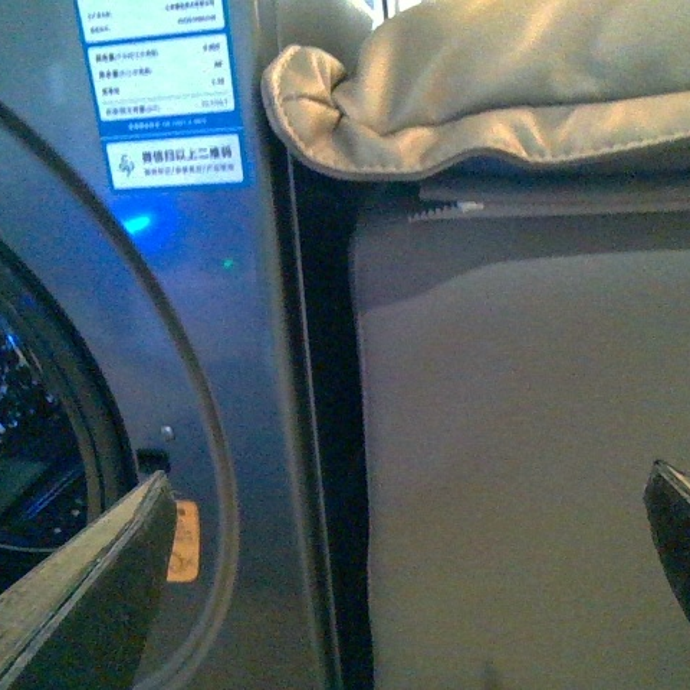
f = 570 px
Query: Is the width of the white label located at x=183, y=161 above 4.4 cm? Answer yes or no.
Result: no
